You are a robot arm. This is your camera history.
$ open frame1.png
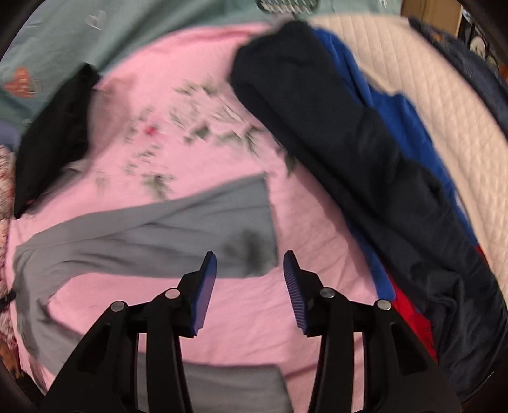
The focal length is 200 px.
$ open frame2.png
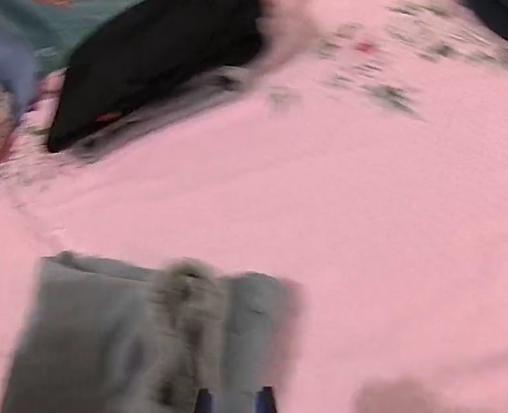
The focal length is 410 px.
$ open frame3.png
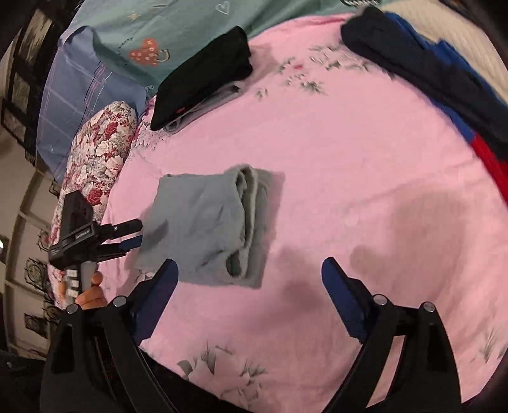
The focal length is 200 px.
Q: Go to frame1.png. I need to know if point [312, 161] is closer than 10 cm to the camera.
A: nope
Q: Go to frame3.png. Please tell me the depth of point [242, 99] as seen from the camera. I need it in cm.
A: 36.2 cm
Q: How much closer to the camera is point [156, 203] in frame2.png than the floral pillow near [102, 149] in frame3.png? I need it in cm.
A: 17.2 cm
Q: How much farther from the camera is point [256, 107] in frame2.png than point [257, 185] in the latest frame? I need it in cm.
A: 17.7 cm
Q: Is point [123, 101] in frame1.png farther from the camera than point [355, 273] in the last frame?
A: yep
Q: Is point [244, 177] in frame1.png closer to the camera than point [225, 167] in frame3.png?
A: yep
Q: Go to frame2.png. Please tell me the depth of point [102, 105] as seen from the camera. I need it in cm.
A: 40.2 cm
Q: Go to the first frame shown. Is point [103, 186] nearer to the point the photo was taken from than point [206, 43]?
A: yep
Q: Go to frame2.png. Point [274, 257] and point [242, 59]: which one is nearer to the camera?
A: point [274, 257]
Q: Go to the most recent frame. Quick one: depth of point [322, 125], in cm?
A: 24.0 cm
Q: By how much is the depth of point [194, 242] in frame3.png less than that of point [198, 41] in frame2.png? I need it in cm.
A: 12.2 cm
